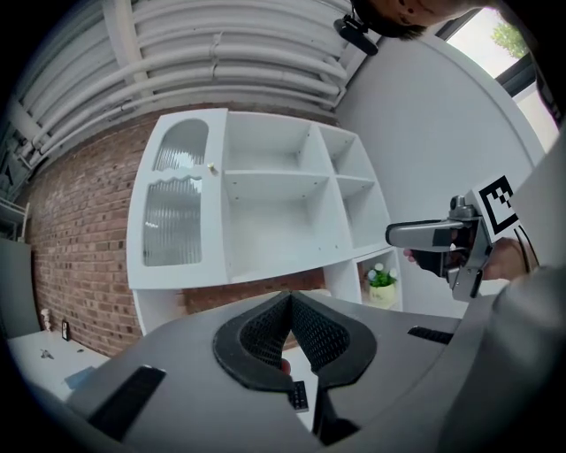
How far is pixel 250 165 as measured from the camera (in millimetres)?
674

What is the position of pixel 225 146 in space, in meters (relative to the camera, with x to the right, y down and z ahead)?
(-0.227, -0.294, 0.432)

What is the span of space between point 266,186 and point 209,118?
363 mm

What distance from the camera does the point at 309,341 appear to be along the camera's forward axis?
7.4 cm

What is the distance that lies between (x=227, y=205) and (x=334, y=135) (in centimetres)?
66.4

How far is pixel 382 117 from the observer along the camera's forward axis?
0.73m

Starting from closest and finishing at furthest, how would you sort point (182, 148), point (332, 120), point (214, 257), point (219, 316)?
1. point (219, 316)
2. point (214, 257)
3. point (182, 148)
4. point (332, 120)

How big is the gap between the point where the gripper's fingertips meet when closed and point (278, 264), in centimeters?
52.2

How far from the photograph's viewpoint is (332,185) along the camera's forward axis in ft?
1.63

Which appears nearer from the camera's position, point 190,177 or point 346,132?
point 190,177

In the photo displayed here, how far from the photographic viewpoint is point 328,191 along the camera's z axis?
523mm

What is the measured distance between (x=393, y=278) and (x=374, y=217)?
1.024 feet

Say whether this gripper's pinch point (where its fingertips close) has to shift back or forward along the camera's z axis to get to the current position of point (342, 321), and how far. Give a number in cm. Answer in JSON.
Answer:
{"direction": "back", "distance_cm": 5.3}

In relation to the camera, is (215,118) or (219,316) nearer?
(219,316)

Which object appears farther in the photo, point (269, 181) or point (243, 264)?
point (243, 264)

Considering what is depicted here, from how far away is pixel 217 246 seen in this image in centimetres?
31.7

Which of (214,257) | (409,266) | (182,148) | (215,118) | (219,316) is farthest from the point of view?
(409,266)

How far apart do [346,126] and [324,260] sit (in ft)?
4.52

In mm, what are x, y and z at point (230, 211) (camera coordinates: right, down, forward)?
(-257, -65, 581)

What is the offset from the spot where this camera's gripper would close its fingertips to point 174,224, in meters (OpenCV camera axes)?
(-0.313, -0.056, 0.192)

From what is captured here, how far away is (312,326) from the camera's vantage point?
0.07 m

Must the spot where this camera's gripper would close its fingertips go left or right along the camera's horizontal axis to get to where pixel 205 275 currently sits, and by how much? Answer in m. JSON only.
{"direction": "left", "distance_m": 0.210}

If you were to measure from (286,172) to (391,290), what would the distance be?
0.67 m

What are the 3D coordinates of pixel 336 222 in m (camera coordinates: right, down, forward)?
(0.191, -0.010, 0.497)

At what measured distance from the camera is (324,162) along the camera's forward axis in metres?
0.53

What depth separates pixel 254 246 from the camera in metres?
0.60

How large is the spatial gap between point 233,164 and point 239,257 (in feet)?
1.57
